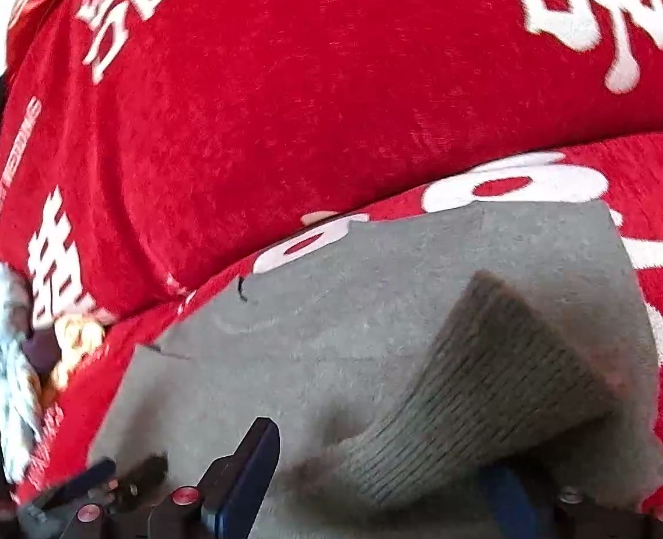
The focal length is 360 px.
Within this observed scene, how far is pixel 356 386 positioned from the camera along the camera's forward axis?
15.7cm

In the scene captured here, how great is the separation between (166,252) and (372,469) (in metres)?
0.407

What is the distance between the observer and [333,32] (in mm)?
222

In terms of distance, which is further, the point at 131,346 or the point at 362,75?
the point at 131,346

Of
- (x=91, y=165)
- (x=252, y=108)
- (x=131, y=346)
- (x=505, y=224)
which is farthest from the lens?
(x=131, y=346)

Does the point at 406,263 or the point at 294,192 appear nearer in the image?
the point at 406,263

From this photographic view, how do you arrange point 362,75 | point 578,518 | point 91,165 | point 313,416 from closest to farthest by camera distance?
point 578,518
point 313,416
point 362,75
point 91,165

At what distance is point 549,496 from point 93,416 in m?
0.547

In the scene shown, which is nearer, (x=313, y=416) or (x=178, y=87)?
(x=313, y=416)

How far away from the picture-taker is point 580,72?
0.179 meters

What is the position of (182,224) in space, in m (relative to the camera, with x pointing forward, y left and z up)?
(0.381, 0.169, 0.055)

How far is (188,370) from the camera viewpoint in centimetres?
27.2

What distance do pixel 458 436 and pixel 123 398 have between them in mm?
341

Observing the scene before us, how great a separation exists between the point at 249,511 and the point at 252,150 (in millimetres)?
280

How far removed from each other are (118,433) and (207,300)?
0.172 m

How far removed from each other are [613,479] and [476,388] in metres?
0.054

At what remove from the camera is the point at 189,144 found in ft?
1.026

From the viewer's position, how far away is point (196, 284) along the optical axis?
477mm

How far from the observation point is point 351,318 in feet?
0.660

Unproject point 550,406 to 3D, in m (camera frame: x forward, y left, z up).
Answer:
(0.073, -0.054, -0.033)

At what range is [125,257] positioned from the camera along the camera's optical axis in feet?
1.489

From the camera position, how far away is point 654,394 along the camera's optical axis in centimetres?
7.4

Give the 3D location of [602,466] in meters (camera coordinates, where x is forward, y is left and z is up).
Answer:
(0.070, -0.078, -0.054)
